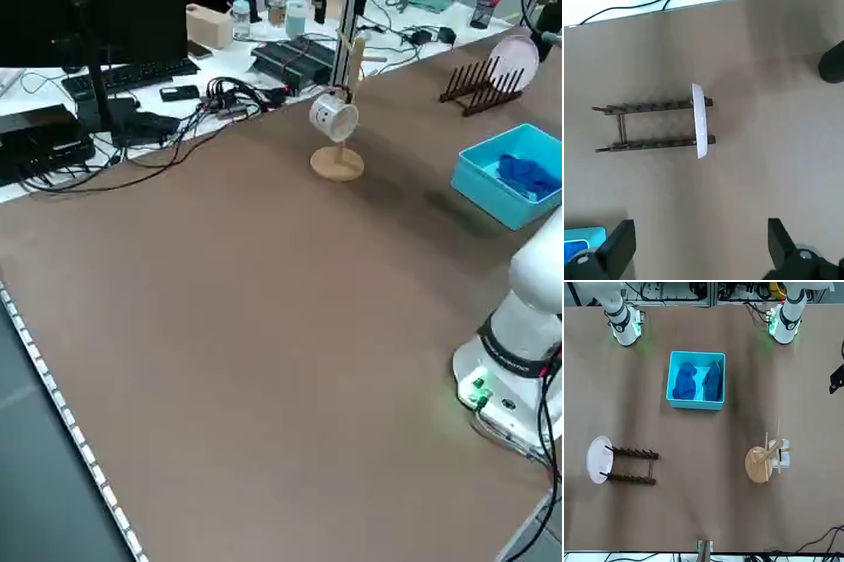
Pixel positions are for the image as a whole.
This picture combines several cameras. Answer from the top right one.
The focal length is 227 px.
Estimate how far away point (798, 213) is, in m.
0.659
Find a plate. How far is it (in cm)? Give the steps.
Position in the image: (700, 120)
Opposite edges: (697, 85), (703, 156)
Apparent size = √((703 − 697)² + (156 − 85)²) = 71 px
Physical size ≈ 16.3 cm
Depth = focal length × physical size ÷ apparent size = 227 × 16.3 ÷ 71 = 52.1 cm
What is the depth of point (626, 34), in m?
0.645
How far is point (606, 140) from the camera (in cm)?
65.8
